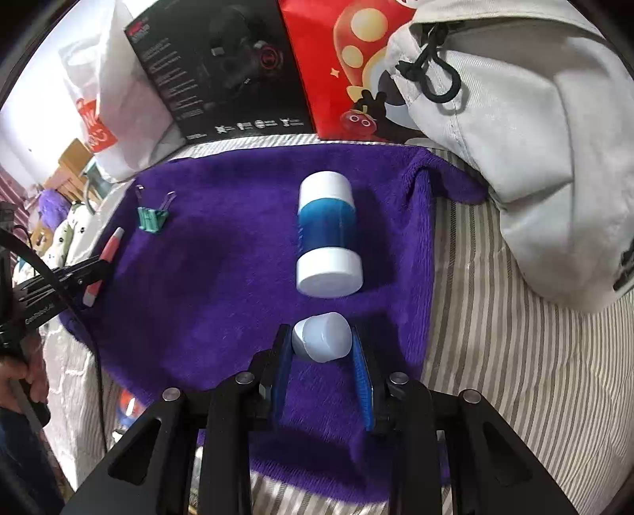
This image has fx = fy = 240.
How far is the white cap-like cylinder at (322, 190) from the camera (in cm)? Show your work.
Actual size ≈ 3.3 cm
Edge pixels: (299, 192), (351, 188)
Size in pixels = √((351 - 299)² + (192 - 188)²) = 52 px
Distance = focal length · actual size / size in pixels = 240 · 3.3 / 52 = 15.2 cm
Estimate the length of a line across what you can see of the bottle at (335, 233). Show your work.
Actual size ≈ 3.3 cm
Edge pixels: (299, 235), (356, 233)
Size in pixels = √((356 - 299)² + (235 - 233)²) = 57 px
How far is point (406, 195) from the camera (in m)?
0.150
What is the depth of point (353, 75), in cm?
14.8
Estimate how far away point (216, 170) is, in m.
0.203
